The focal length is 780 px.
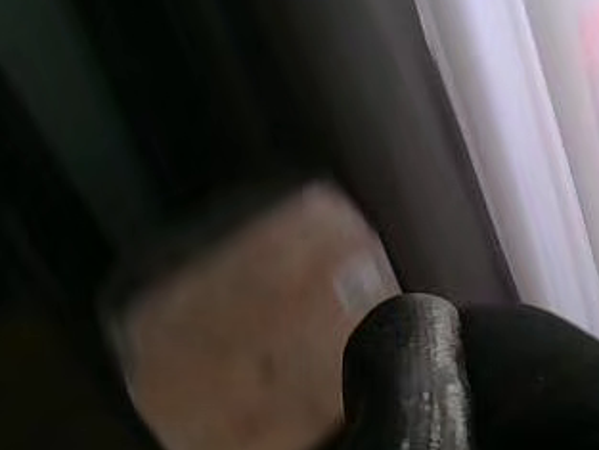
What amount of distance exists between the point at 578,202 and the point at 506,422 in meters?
0.790

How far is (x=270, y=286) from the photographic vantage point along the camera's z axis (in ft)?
2.997

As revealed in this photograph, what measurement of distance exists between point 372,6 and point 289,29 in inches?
4.00

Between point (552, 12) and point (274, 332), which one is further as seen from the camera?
point (274, 332)

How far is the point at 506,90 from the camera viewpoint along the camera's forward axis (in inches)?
31.29

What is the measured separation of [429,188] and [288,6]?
0.273 metres

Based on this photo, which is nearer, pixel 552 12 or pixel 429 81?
pixel 552 12

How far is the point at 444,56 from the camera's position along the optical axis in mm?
853

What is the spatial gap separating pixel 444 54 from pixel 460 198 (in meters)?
0.200

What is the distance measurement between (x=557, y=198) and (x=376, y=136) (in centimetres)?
22.7

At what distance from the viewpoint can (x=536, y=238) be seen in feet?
2.980

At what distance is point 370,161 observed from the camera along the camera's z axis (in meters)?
0.943

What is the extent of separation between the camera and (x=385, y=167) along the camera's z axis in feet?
3.094

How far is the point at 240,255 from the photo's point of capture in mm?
889

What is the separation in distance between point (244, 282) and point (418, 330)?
0.822 metres

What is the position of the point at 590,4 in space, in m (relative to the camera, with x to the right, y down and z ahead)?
(0.249, -0.189, 0.646)

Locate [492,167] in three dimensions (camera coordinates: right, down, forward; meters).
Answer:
(0.229, -0.068, 0.902)

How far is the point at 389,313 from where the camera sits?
90 millimetres

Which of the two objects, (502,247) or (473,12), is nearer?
(473,12)

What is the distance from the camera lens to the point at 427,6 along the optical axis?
0.824 meters

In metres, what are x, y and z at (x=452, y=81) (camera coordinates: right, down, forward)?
(0.173, -0.162, 0.866)
